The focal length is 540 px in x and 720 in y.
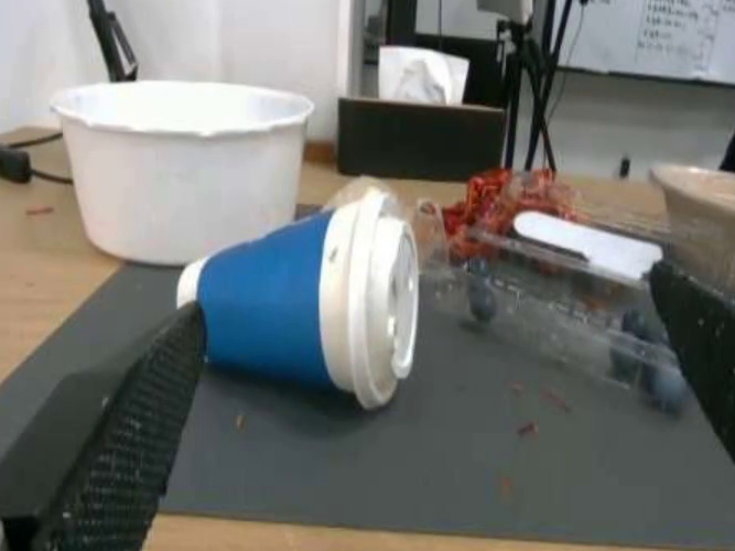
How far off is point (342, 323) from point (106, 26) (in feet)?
1.864

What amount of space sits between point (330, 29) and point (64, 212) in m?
0.379

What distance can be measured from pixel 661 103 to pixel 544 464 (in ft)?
9.592

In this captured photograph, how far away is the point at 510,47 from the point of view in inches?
83.40

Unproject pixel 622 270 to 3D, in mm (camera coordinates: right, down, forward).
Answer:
(197, -3, 408)

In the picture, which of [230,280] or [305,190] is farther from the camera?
[305,190]

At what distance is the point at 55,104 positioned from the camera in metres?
0.443

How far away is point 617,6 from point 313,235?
2.594 meters

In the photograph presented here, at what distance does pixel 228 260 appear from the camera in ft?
0.970

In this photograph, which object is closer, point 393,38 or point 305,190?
point 305,190

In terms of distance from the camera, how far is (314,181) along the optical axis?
0.687 m

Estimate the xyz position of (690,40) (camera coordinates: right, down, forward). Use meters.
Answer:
(1.518, -0.829, 2.436)

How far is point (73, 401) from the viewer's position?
0.084 meters

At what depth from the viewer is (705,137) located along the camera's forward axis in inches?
108.29

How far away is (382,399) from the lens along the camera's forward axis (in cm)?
28.0

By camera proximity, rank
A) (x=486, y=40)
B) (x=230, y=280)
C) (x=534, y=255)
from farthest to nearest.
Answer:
1. (x=486, y=40)
2. (x=534, y=255)
3. (x=230, y=280)

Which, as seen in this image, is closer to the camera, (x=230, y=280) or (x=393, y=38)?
(x=230, y=280)

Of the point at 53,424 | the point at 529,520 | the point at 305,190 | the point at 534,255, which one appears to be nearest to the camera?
the point at 53,424

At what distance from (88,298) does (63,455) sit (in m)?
0.354

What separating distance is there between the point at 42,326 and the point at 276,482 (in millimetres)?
210

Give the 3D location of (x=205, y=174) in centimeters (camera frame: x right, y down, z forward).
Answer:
(-12.3, -5.8, 40.9)

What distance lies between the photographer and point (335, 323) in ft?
0.828

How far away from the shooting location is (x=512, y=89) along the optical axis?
2215 mm
